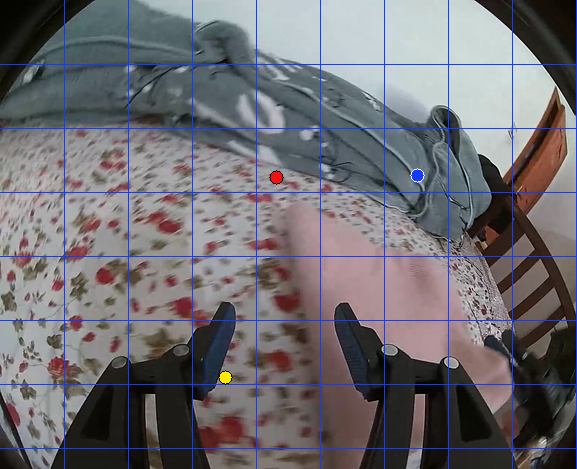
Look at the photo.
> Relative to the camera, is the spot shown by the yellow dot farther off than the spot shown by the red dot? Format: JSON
{"estimate": false}
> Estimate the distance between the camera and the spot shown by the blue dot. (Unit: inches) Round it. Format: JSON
{"estimate_in": 18}
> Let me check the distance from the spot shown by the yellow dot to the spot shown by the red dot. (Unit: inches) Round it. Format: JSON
{"estimate_in": 12}
